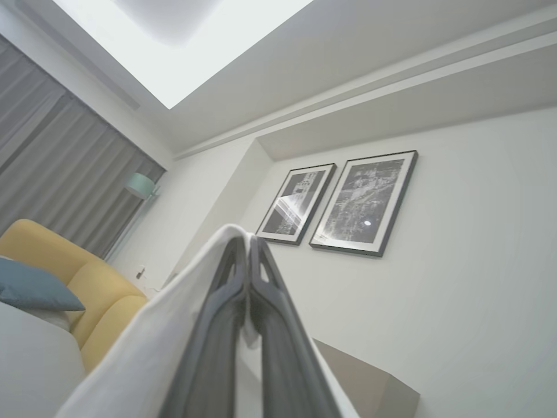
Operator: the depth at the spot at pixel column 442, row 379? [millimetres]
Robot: The camera is 927mm from the spot at pixel column 442, row 379.
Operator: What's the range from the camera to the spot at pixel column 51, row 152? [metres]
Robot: Somewhere near 2.937m.
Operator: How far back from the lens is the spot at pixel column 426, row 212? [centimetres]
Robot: Around 134.7cm.
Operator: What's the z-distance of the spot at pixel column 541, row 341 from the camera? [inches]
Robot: About 33.4in.
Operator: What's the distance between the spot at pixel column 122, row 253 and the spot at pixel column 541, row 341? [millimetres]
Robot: Roughly 3145mm in a straight line.
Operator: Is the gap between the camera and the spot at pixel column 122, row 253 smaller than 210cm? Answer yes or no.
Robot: no
